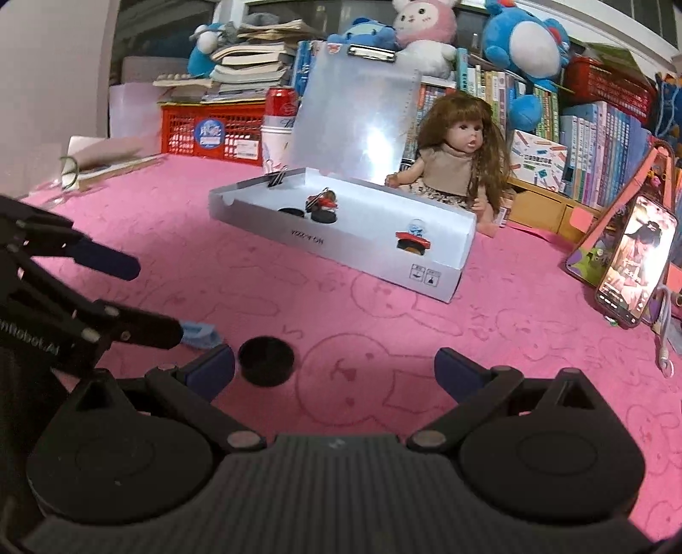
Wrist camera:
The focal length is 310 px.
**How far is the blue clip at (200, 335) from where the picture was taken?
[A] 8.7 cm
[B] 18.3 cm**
B

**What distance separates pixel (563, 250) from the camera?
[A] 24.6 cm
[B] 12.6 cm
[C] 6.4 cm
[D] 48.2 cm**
D

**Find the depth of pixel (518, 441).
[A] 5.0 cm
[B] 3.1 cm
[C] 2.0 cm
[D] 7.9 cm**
A

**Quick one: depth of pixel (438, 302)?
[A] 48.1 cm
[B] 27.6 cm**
B

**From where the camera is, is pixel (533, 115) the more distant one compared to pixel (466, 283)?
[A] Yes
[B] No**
A

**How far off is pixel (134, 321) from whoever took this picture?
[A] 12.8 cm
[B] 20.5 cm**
A

